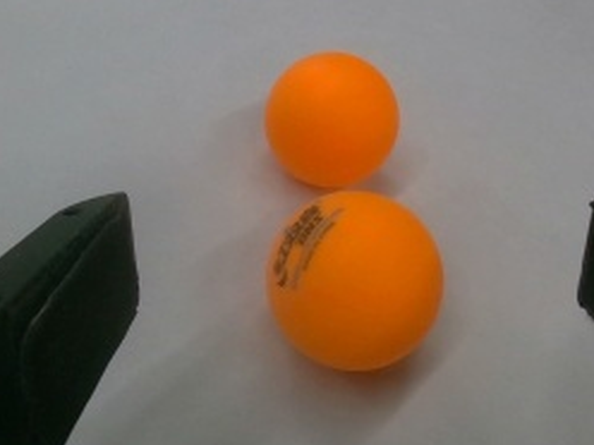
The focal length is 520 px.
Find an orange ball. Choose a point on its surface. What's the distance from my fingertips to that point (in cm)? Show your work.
Where the fingertips would meet: pixel (348, 218), depth ≈ 11.4 cm
Orange ball: pixel (355, 261), depth ≈ 10.3 cm
Ahead = object depth − fingertip depth = 10.3 − 11.4 = -1.1 cm
Right of the fingertips ≈ 0.0 cm
Down from the fingertips ≈ 0.8 cm
Straight-line distance = √(ahead² + right² + down²) = √((-1.1)² + 0.0² + 0.8²) = 1.4 cm
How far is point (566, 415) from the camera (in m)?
0.125
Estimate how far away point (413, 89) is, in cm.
20.3
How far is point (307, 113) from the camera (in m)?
0.140
